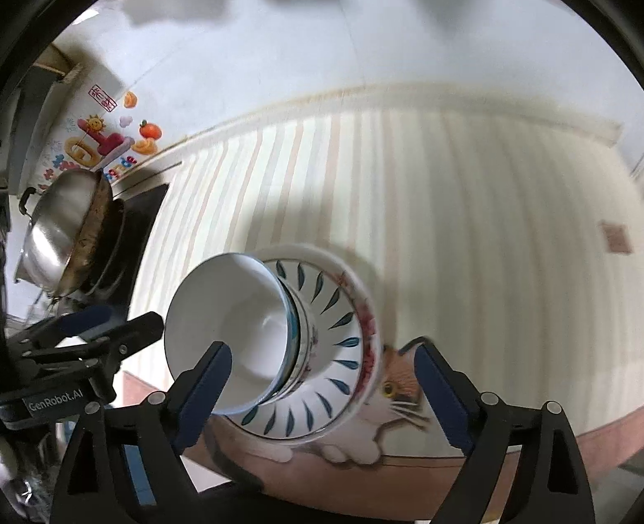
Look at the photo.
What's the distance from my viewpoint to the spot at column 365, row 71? 11.0in.
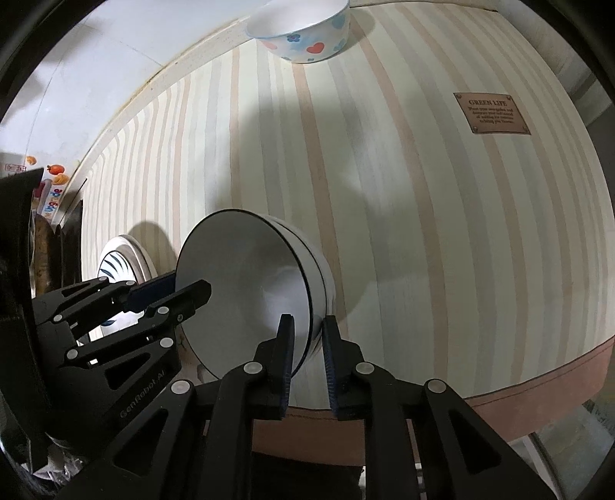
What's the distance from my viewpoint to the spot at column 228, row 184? 8.8in.
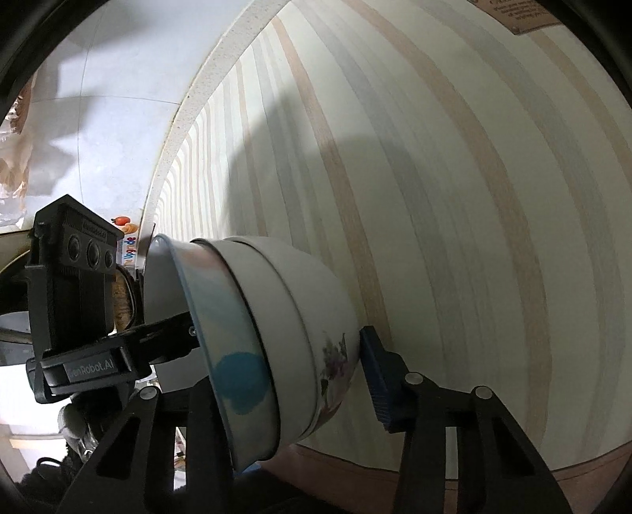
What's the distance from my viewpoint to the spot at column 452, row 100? 3.5in.
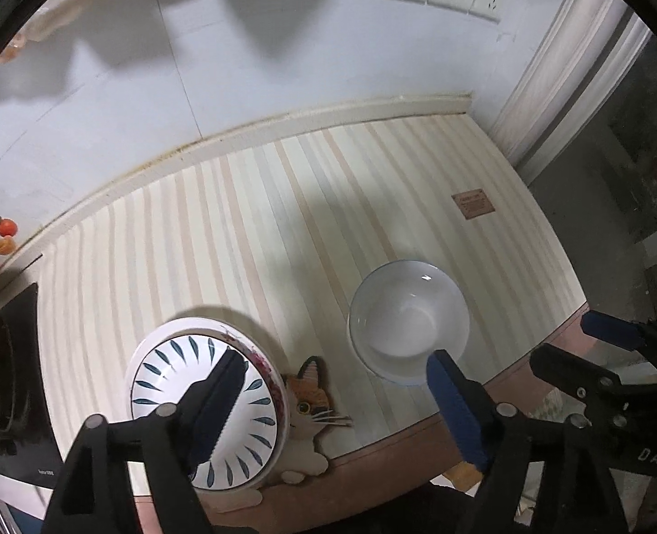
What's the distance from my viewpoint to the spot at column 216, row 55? 9.6in.
